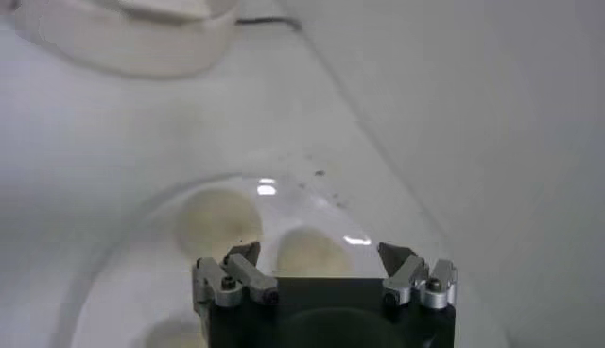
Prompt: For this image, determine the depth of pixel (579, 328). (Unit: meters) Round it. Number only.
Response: 0.37

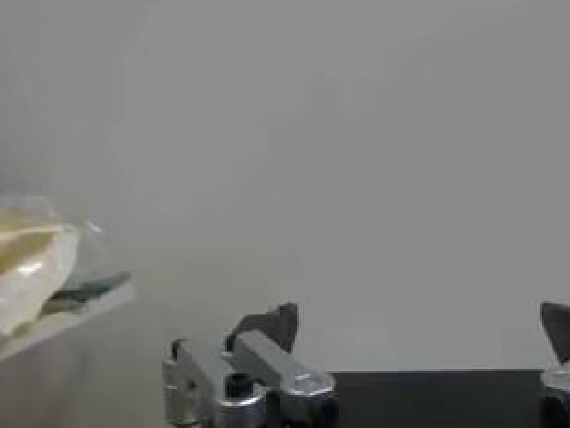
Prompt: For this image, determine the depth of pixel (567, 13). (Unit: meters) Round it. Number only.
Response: 0.58

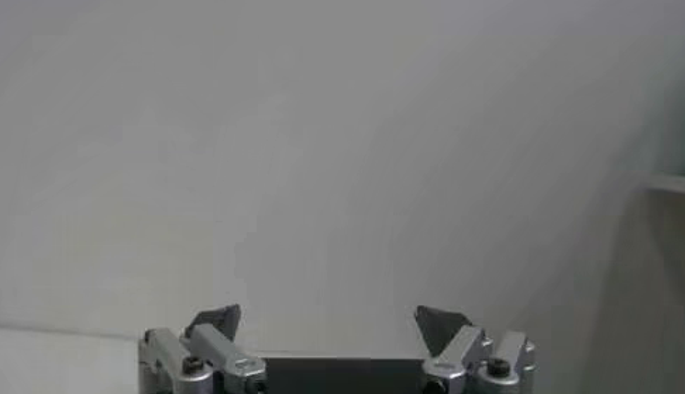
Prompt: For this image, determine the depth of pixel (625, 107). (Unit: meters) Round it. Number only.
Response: 0.58

